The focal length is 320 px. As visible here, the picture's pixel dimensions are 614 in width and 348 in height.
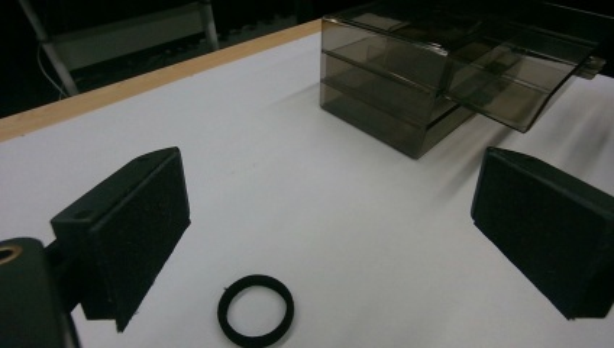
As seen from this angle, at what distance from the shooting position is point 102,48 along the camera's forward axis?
1477mm

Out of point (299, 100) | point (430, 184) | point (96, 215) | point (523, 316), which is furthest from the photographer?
point (299, 100)

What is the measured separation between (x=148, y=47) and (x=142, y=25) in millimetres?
106

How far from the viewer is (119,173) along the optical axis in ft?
0.257

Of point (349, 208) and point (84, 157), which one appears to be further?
point (84, 157)

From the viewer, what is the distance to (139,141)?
327 mm

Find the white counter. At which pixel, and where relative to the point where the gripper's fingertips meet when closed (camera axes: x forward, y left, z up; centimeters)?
[290, 158], offset (19.6, 2.6, 1.7)

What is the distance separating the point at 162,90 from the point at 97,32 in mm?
1395

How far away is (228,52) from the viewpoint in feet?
1.785

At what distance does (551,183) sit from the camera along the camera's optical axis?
0.071 m

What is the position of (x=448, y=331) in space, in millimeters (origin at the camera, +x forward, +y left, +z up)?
(189, -85, -95)

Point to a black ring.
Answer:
[257, 309]

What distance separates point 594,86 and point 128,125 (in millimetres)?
587

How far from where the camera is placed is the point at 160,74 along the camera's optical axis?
47.9 cm

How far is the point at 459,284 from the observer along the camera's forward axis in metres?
0.211

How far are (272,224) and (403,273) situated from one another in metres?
0.103

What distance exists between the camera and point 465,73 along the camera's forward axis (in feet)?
0.774

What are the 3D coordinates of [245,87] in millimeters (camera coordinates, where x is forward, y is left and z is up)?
(413, 81, 114)

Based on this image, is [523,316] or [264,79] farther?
[264,79]
